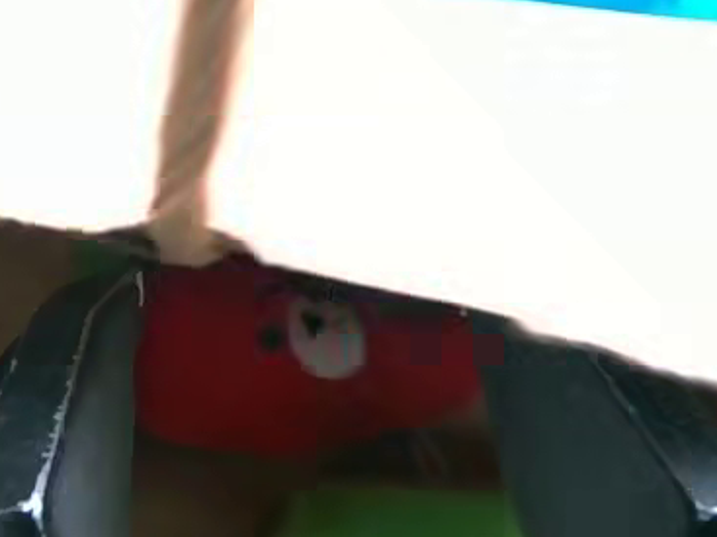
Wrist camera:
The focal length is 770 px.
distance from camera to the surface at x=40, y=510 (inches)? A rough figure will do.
2
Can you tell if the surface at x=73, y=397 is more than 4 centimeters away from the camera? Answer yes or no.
yes
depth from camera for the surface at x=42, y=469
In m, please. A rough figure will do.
0.06
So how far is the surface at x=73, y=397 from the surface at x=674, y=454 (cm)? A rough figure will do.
5
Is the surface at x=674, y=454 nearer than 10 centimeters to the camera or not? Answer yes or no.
yes
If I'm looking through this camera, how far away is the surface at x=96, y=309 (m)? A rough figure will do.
0.08
